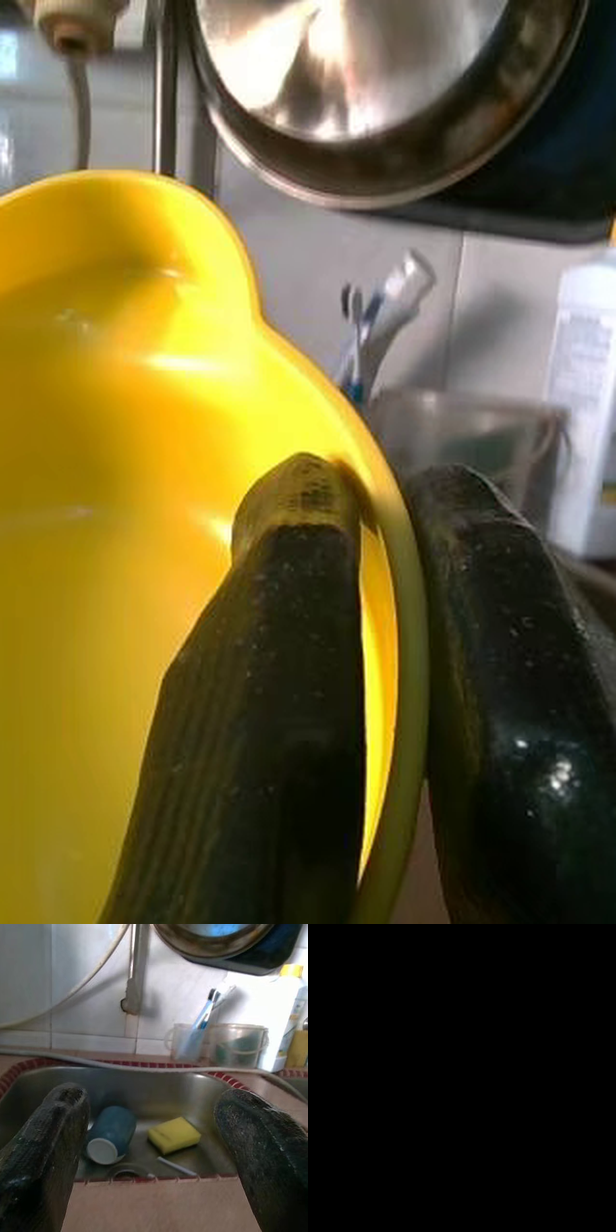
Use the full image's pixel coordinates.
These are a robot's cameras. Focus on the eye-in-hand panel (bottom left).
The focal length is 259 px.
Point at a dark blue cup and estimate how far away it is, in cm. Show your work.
Location: (110, 1134)
Endpoints: (99, 1164), (120, 1106)
Size in pixels = sqrt((120 - 99)**2 + (1164 - 1106)**2) = 62 px
Actual size ~ 11.2 cm
Distance from the camera = focal length * actual size / size in pixels = 259 * 11.2 / 62 = 46.8 cm
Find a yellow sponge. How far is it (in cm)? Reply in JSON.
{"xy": [173, 1135], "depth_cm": 52.0}
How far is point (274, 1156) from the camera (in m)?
0.067
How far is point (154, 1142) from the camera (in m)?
0.517
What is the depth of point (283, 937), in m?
0.515
